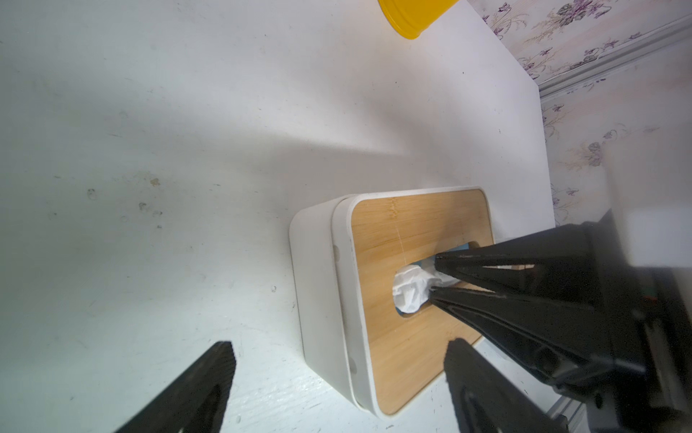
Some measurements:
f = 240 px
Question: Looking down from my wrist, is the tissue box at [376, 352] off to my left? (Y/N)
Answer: N

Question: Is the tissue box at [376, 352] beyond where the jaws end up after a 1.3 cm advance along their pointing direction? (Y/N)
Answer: Y

